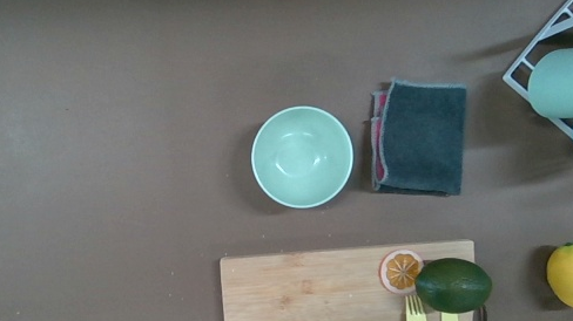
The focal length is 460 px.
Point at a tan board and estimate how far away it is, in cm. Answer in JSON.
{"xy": [305, 311], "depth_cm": 58.9}
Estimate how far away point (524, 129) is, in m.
0.579
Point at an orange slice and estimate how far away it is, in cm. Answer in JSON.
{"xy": [402, 266], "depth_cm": 57.8}
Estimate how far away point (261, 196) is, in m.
0.592
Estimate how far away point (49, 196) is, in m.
0.597
